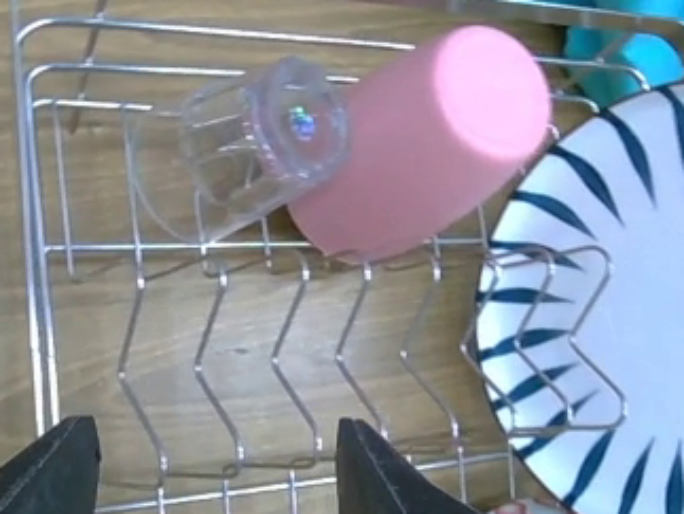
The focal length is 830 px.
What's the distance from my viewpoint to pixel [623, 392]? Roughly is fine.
39 centimetres from the camera.
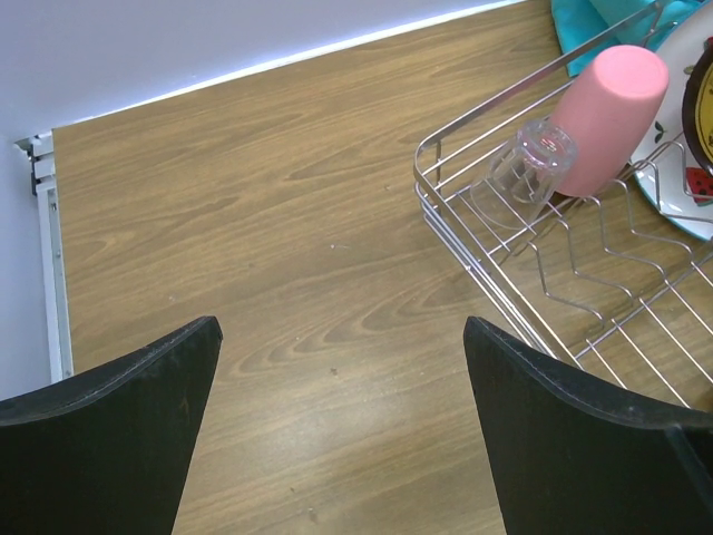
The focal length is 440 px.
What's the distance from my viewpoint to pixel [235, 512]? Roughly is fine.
34 centimetres from the camera.
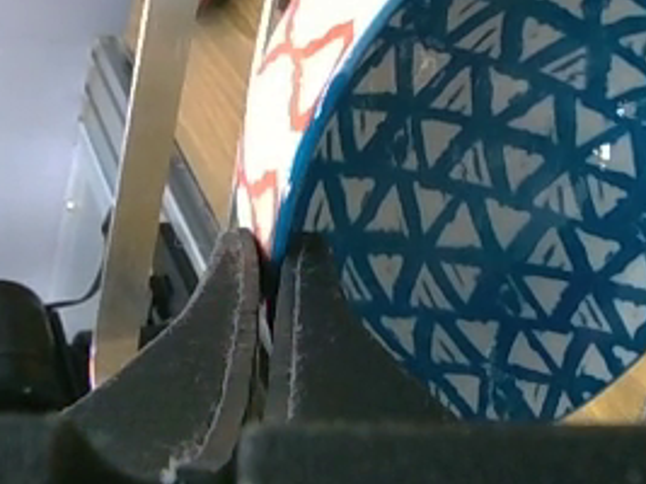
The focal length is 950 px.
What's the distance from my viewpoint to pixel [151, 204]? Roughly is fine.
25 centimetres from the camera.
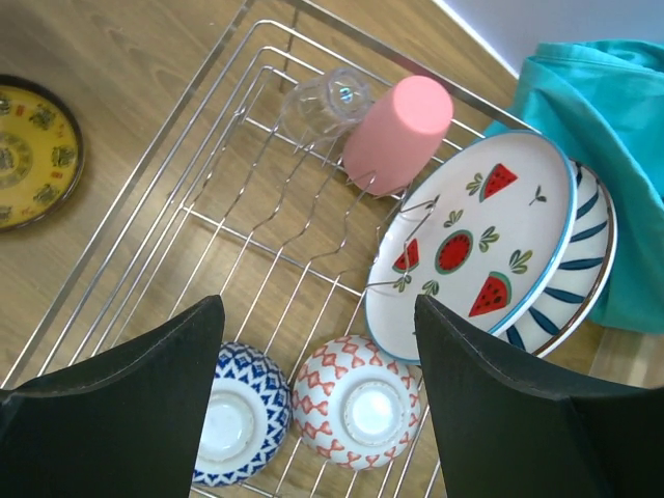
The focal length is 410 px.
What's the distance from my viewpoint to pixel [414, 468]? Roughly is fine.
40 centimetres from the camera.
